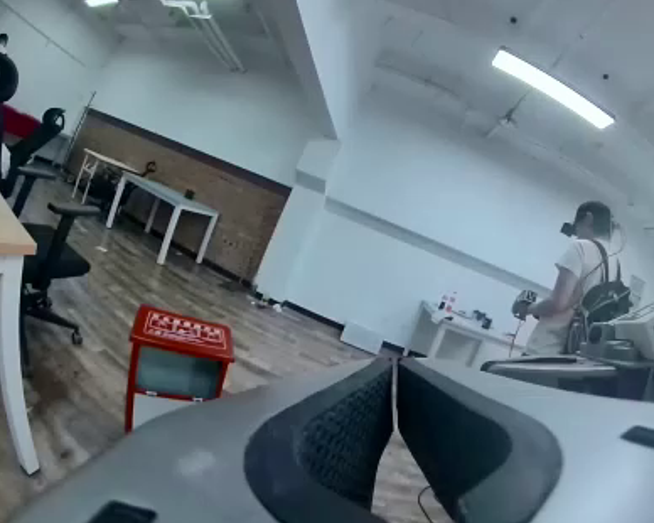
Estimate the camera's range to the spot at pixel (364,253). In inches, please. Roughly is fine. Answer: 123 inches
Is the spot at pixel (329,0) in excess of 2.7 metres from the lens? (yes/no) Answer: no
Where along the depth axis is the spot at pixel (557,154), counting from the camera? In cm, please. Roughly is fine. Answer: 214 centimetres
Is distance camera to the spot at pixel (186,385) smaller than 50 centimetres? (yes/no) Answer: no
